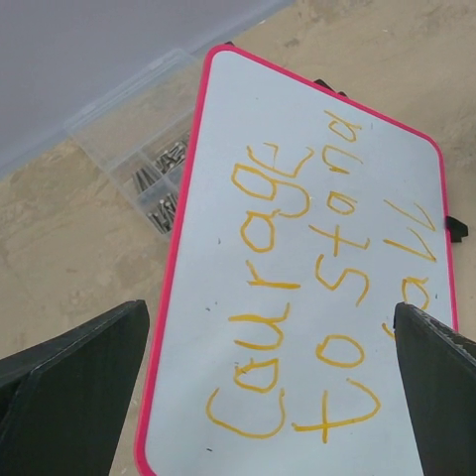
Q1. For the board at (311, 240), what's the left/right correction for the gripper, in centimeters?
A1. 2.6 centimeters right

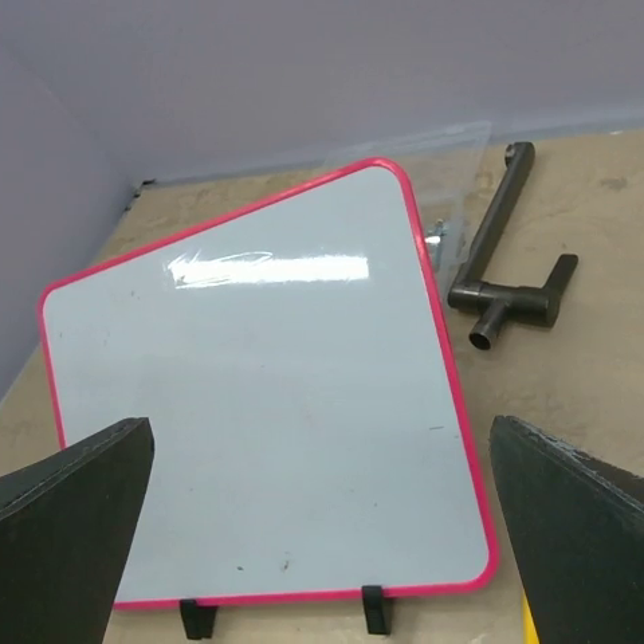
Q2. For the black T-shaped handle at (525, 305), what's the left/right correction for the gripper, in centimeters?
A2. 16.2 centimeters right

